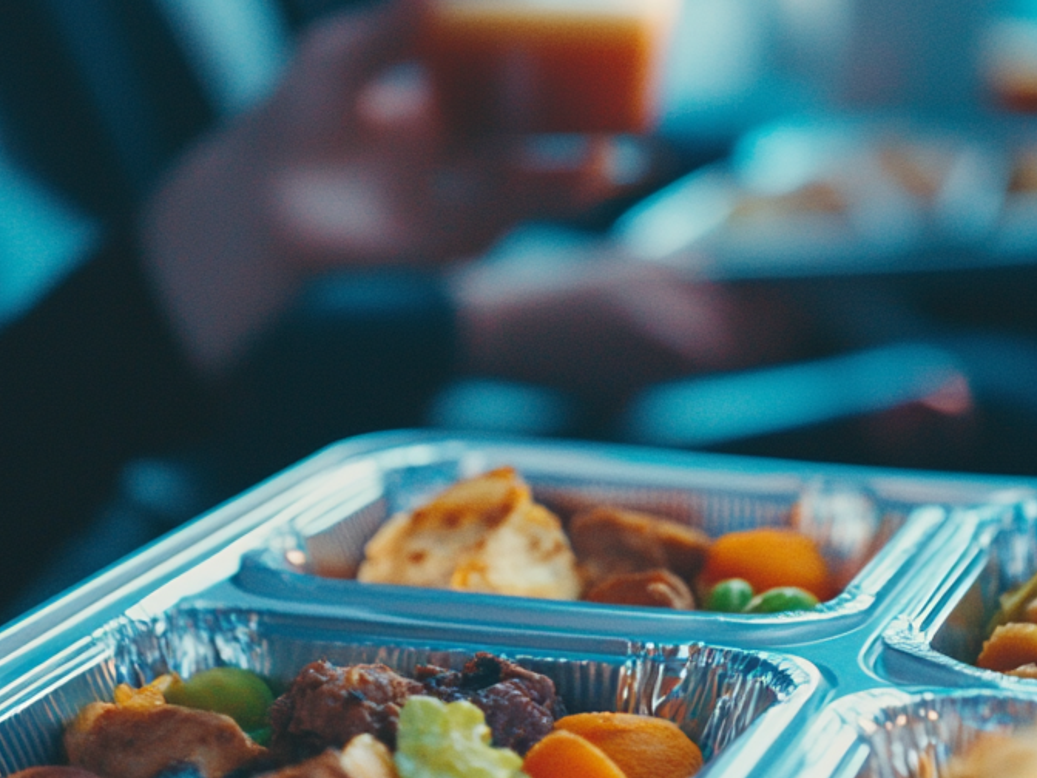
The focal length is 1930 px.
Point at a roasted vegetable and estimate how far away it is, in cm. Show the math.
Pixel: (153, 740)
Opposite edges: (62, 735), (261, 749)
Size in the image = √((261 - 62)² + (749 - 735)²) = 199 px
Actual size ≈ 3.5 cm
Depth = focal length × actual size / size in the image = 1930 × 3.5 / 199 = 33.9 cm
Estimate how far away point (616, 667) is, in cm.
38.7
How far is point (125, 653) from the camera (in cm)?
38.9
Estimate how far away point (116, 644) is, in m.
0.39
